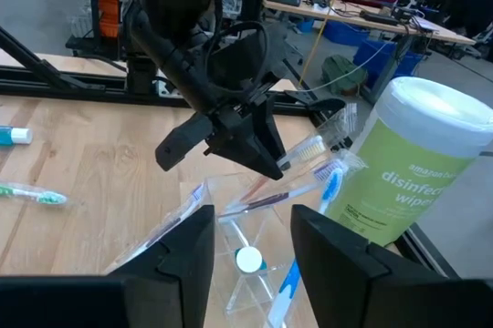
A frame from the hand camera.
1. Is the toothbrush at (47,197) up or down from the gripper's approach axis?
Down
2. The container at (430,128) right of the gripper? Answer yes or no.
Yes
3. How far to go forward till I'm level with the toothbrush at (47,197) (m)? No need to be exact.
0.22 m
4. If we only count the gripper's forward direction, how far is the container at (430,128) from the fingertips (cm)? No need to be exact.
16 cm
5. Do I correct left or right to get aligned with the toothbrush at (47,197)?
Left
